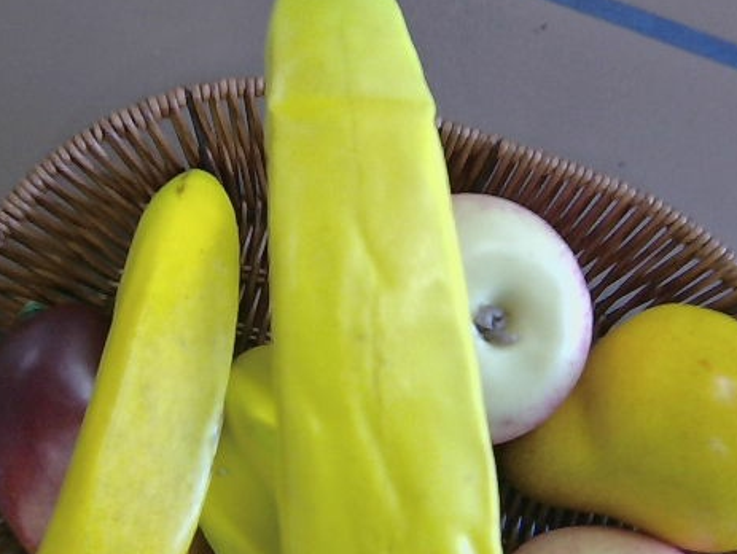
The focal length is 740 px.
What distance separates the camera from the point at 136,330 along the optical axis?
20.7 centimetres

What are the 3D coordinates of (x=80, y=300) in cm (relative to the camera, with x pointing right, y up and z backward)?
(-10.8, -0.9, -26.9)

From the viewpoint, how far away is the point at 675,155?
310 mm

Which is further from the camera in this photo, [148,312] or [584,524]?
[584,524]

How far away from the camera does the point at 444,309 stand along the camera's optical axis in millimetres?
137

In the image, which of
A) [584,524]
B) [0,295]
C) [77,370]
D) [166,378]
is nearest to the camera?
[166,378]

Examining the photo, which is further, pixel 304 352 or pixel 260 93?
pixel 260 93

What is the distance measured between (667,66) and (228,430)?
237mm

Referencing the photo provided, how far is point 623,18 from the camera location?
0.312 meters

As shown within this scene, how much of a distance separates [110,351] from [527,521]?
169mm

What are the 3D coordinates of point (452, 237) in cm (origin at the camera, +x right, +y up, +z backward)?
(1.6, 0.8, -14.6)

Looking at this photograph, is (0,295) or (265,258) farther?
(265,258)

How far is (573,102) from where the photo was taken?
0.308 meters

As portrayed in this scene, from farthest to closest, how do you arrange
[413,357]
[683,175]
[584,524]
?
[683,175] → [584,524] → [413,357]

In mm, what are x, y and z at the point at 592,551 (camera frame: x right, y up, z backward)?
(69, -85, -234)

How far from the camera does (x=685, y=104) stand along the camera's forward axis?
31.2cm

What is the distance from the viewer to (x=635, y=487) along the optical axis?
0.232 m

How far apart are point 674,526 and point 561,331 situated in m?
0.072

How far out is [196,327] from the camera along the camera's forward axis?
0.209 metres

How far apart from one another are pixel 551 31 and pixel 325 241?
0.692 ft

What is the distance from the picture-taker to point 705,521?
0.229 m

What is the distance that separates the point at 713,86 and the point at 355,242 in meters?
0.239

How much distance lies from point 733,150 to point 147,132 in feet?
0.771
